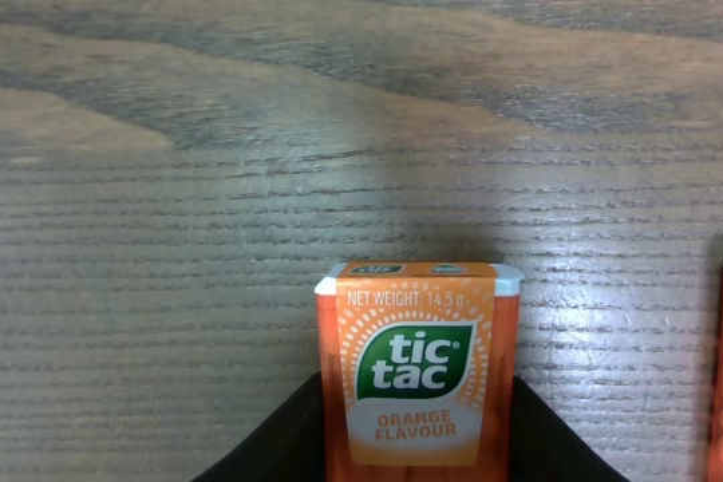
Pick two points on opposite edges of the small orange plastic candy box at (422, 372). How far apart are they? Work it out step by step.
Real span ~ 3.6 cm
Opposite edges: (323, 372), (513, 372)
Span in pixels = 513 - 323 = 190 px
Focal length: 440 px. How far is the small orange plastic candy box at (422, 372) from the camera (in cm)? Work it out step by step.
Distance from the camera = focal length * real span / span in pixels = 440 * 3.6 / 190 = 8.3 cm
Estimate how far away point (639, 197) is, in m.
0.090
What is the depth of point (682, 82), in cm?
8.6
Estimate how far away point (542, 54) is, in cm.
8.7
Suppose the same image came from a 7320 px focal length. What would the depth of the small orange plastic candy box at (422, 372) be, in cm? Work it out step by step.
Distance from the camera = focal length * real span / span in pixels = 7320 * 3.6 / 190 = 138.7 cm
